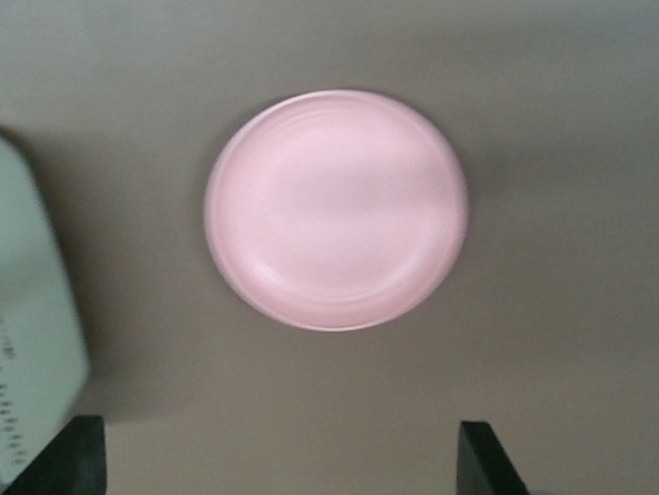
A string stretched from the spot at <199, 460> to the spot at <172, 232> would measure 23 cm.
The segment joining the spot at <465, 401> and the spot at <22, 366> has a length of 37 cm.
Seen from the camera, of the spot at <199, 460> and the spot at <22, 366> the further one is the spot at <199, 460>.
From where the picture was taken, the spot at <395, 138> is about 46 cm away.
The camera's distance to the spot at <465, 401> comes out to 56 cm.
